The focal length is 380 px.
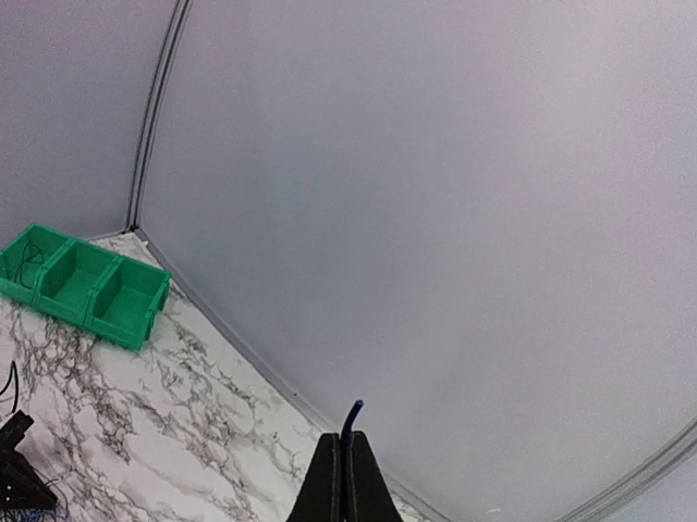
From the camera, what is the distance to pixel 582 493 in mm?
424

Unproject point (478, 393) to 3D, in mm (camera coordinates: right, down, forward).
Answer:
(203, 197, 500)

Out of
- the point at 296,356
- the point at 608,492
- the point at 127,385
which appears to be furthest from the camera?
the point at 296,356

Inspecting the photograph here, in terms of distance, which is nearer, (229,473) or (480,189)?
(480,189)

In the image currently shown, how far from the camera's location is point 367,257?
56.1 cm

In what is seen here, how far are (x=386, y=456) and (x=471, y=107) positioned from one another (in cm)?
59.1

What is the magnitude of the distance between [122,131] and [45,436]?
27.37 inches

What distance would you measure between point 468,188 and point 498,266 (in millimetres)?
107

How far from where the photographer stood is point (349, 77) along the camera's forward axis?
20.25 inches

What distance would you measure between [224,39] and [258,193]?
329mm

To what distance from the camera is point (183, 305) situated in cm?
77.2

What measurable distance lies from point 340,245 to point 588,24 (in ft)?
1.556

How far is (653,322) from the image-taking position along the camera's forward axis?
0.347 m

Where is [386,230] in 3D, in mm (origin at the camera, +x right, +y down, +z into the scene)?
(67, -40, 534)

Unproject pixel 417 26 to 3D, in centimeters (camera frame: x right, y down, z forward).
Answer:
(10.7, -31.6, 43.9)

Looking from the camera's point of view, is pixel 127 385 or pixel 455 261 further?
pixel 127 385

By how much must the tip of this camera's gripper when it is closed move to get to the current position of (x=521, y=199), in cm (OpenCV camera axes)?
(22.2, -12.4, 32.8)

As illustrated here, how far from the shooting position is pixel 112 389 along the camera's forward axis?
1.750 ft

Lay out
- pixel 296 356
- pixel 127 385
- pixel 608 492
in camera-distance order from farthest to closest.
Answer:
pixel 296 356, pixel 127 385, pixel 608 492

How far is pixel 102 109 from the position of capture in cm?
69.7

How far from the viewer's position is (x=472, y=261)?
1.552 ft

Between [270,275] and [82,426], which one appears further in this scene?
[270,275]

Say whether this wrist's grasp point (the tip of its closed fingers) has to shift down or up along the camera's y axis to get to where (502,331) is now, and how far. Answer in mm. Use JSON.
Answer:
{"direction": "down", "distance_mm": 46}

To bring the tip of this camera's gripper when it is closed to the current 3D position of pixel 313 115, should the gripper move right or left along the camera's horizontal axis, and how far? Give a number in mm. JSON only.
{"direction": "left", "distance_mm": 43}

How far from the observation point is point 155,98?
77.9 centimetres

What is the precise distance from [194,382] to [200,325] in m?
0.150

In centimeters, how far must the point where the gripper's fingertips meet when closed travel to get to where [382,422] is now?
56.9
